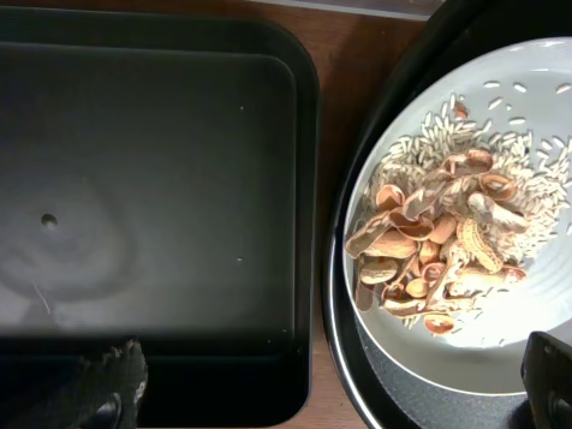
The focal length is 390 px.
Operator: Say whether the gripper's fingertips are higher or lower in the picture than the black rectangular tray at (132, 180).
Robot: The gripper's fingertips are lower in the picture.
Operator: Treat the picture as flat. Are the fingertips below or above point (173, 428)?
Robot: In the picture, the fingertips are above point (173, 428).
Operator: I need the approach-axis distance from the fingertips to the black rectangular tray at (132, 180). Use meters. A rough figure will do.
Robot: Approximately 0.11 meters.
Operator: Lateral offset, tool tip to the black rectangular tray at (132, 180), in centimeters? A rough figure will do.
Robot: Something like 10 centimeters left.
